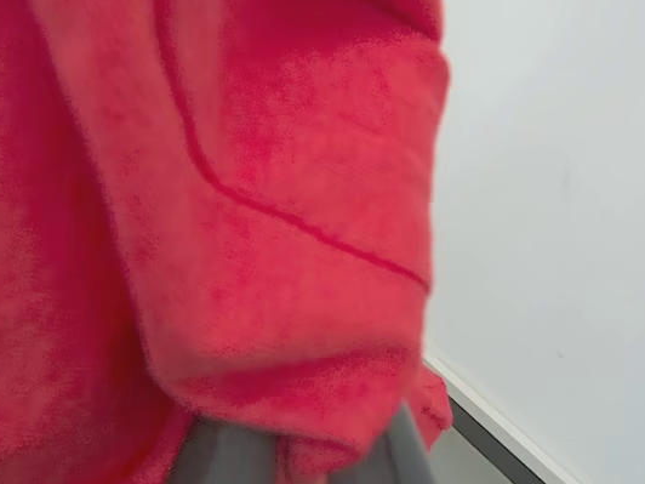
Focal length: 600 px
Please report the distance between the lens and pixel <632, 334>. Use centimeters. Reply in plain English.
Looking through the camera, pixel <632, 334> is about 60.5 centimetres away.
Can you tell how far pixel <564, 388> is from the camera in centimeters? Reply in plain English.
Looking through the camera, pixel <564, 388> is about 68.6 centimetres away.
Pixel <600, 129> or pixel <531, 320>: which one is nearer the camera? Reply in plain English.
For pixel <600, 129> versus pixel <531, 320>, closer to the camera is pixel <600, 129>.
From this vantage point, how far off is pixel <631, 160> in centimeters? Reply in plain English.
The image puts pixel <631, 160> at a depth of 56.4 centimetres.
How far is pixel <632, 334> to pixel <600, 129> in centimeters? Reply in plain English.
The direct distance between pixel <632, 334> and pixel <600, 129> works out to 21.1 centimetres.
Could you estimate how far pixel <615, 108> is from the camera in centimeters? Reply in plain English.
Along the camera's viewing axis, pixel <615, 108> is 56.3 centimetres out.
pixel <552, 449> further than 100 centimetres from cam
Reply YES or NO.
NO.
